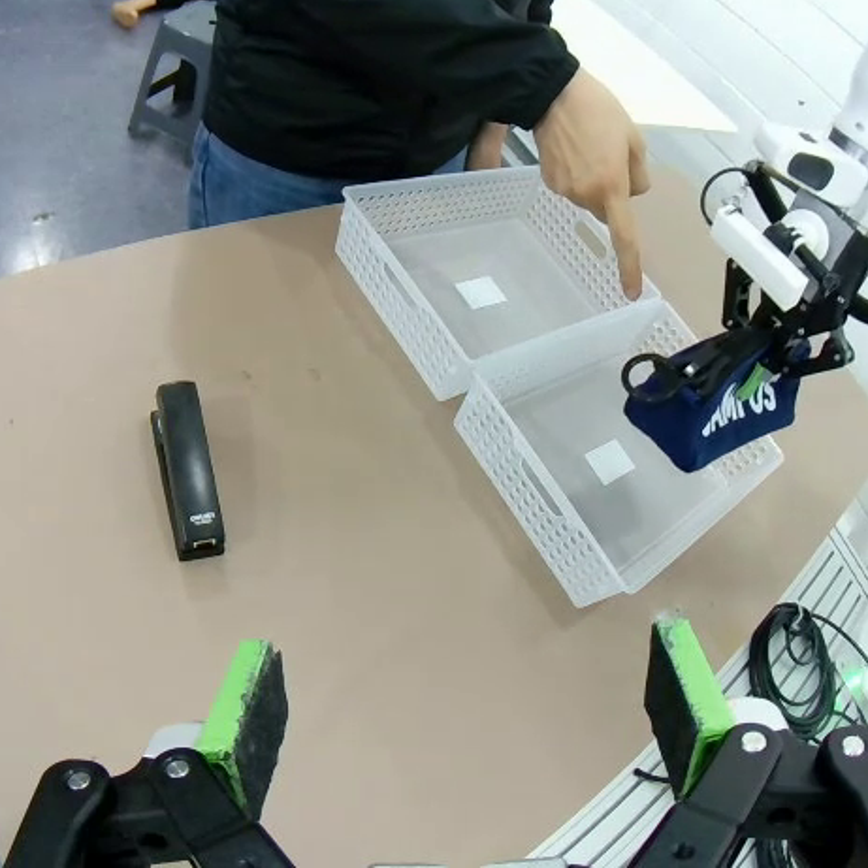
How far does the camera sit from the small black stapler in inches?
Answer: That's 16.8 inches.
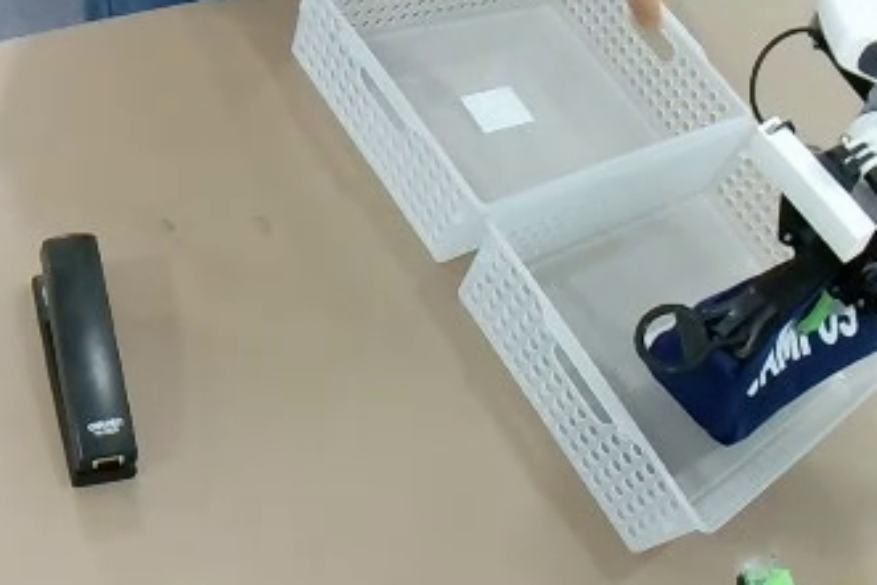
How far does the camera sit from the small black stapler in inches?
Answer: That's 16.8 inches.
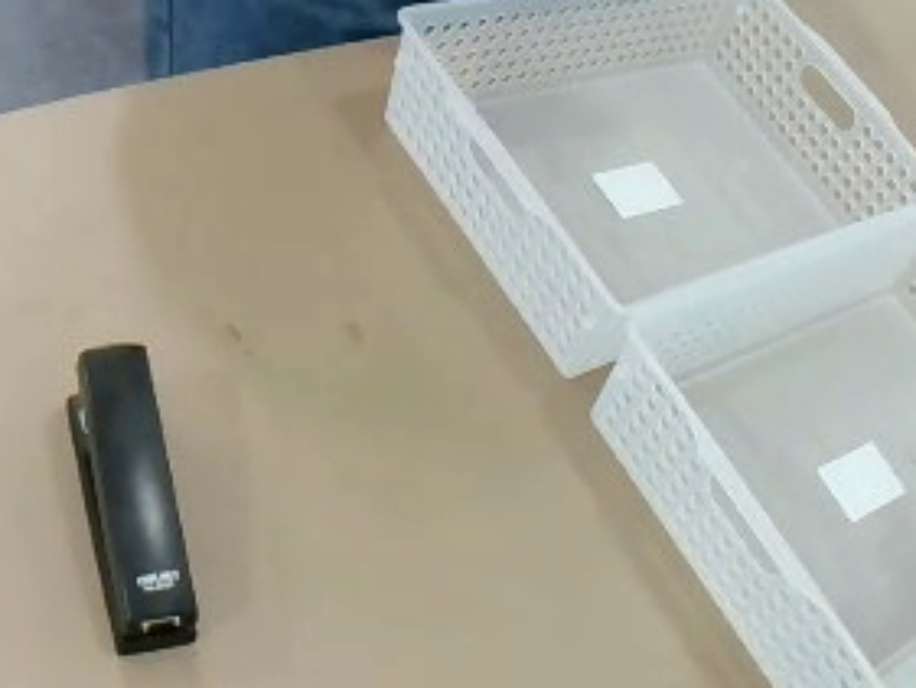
How far does the camera sit from the small black stapler in inches?
Answer: That's 16.8 inches.
